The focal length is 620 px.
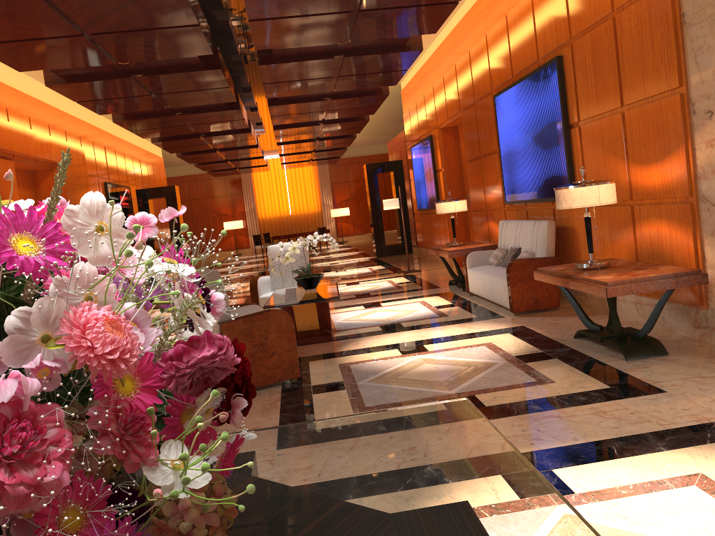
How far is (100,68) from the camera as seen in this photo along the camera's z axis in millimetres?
7533

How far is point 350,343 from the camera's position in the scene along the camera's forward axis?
239 inches

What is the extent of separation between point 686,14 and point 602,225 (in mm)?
2070

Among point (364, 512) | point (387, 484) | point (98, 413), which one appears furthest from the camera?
point (387, 484)

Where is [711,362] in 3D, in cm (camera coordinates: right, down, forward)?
(234, 79, 409)

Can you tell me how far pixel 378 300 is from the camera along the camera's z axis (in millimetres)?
8685

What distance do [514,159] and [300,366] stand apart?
13.2 feet

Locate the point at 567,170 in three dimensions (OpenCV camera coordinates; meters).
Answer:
(2.13, -0.74, 6.29)

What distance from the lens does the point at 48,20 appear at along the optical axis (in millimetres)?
5499

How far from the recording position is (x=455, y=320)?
6.56m

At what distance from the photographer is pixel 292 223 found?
2751 centimetres

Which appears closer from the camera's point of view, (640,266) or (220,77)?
(640,266)

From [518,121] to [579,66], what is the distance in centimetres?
157

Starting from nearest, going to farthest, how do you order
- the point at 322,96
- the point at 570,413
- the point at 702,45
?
the point at 570,413 < the point at 702,45 < the point at 322,96

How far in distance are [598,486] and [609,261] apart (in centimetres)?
256

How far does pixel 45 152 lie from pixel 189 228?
17182 mm

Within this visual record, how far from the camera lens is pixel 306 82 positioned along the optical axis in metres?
9.23

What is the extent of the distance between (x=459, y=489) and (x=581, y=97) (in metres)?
5.51

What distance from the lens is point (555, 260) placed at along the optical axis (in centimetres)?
639

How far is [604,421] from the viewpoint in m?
3.31

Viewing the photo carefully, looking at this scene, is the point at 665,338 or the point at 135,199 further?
the point at 135,199

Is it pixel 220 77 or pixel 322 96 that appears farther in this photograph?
pixel 322 96

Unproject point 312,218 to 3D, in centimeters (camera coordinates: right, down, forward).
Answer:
(-201, -109, 2761)
